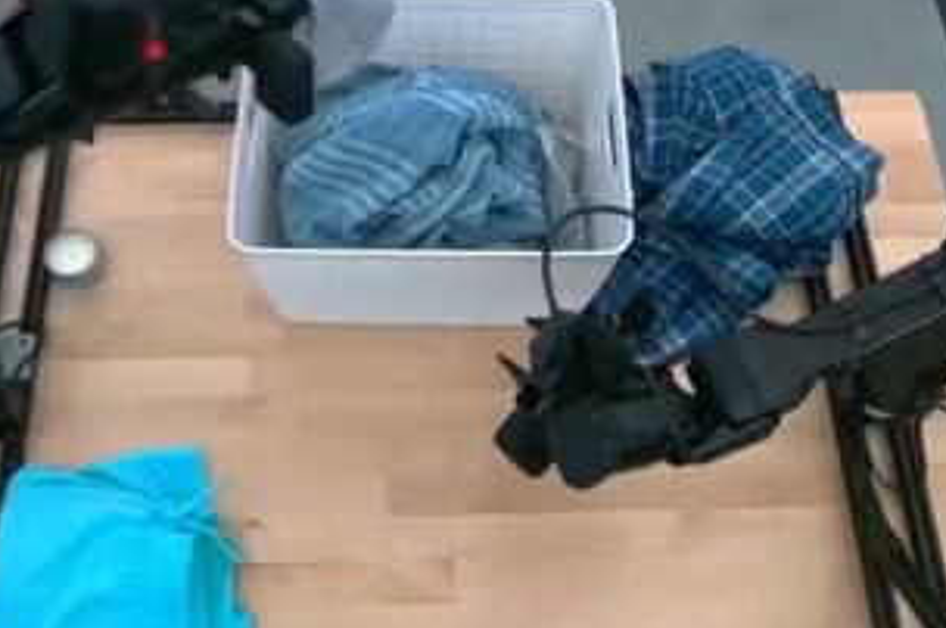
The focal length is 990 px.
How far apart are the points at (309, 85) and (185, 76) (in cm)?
8.8
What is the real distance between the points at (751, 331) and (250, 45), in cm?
41.4
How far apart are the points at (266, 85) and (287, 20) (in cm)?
8.2
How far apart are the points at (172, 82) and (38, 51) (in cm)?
9.2
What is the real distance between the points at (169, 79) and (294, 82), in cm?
8.8
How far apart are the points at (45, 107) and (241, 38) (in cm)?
15.5
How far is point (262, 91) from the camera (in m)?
0.699
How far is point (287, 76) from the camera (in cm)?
66.9
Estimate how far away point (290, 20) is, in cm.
75.0
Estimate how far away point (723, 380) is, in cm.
70.7
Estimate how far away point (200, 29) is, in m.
0.677
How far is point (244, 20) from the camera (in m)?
0.700
